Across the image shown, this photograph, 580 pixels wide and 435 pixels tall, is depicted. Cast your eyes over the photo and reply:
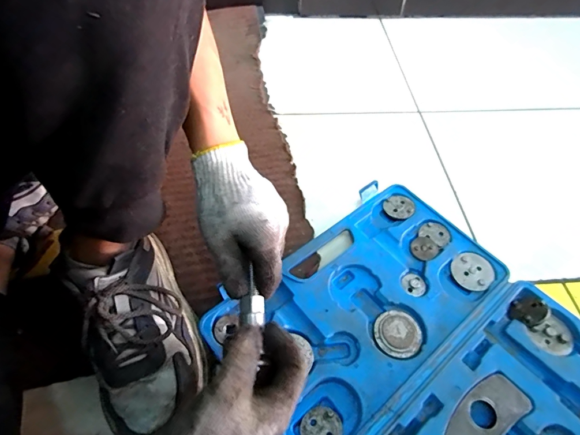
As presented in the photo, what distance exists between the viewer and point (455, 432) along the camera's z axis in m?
0.34

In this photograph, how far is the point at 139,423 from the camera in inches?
13.03

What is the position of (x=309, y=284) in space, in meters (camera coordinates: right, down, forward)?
(0.024, 0.081, 0.437)

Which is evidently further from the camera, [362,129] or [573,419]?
[362,129]

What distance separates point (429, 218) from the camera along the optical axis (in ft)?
1.65

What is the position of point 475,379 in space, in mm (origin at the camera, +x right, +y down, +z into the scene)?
(192, 168, 371)

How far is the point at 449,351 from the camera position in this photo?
15.44 inches

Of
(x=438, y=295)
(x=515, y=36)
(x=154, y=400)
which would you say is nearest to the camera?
(x=154, y=400)

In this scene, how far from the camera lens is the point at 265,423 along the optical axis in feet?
0.87

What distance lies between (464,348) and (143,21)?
41.5 cm

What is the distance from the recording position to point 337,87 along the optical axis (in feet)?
3.15

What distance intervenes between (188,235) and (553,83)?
95.5cm

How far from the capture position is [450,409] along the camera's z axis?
1.163 ft

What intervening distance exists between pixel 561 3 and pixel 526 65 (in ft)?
0.82

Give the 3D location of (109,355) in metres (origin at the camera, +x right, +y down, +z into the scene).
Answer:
(-0.167, 0.128, 0.345)

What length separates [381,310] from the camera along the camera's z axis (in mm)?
434

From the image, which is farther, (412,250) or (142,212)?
(412,250)

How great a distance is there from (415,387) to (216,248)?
24.5cm

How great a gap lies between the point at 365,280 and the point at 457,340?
0.400 ft

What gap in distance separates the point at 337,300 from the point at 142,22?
335 millimetres

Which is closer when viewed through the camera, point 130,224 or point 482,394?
point 130,224

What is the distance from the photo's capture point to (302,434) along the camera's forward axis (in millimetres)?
354

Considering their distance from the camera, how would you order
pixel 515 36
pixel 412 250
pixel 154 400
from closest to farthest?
pixel 154 400 < pixel 412 250 < pixel 515 36
